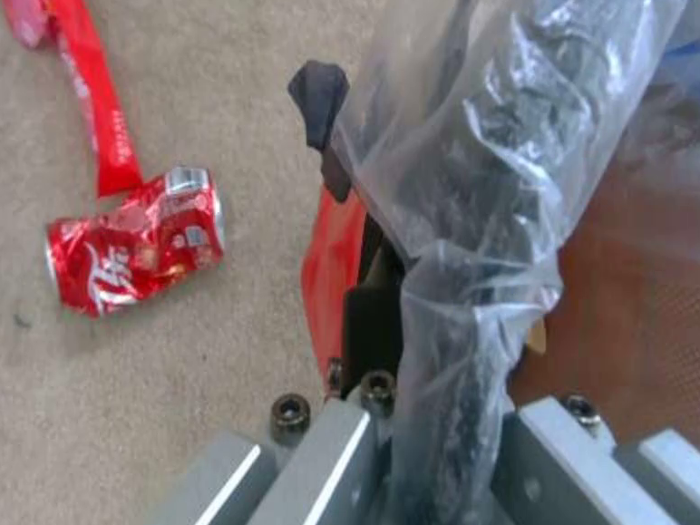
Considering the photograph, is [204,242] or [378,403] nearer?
[378,403]

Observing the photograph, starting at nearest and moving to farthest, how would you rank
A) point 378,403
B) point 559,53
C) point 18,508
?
1. point 559,53
2. point 378,403
3. point 18,508

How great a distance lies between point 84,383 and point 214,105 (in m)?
0.212

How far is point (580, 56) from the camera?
0.077m

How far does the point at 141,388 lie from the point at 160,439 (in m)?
0.037

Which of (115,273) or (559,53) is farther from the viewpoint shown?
(115,273)

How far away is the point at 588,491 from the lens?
68 millimetres

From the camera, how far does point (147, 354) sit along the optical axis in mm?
383

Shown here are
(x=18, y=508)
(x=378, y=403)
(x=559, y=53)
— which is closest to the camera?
(x=559, y=53)

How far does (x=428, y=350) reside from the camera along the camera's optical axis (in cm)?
8.3

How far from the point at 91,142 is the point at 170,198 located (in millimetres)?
85

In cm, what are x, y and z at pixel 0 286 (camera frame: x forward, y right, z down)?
(34.8, -27.2, 1.4)

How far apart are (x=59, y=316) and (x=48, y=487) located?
0.101 m

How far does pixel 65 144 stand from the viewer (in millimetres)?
370

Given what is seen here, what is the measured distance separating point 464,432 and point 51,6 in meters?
0.394

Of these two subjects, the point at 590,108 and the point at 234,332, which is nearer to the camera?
the point at 590,108

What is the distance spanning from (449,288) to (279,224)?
361mm

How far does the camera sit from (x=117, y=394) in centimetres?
37.3

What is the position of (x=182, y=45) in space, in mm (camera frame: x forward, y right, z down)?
(408, -152, -148)

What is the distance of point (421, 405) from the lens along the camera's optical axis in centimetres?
8.5

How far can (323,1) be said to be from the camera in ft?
1.518

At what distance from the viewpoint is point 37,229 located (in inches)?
14.15

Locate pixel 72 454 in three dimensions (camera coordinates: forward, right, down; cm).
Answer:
(35.9, -22.5, 11.7)
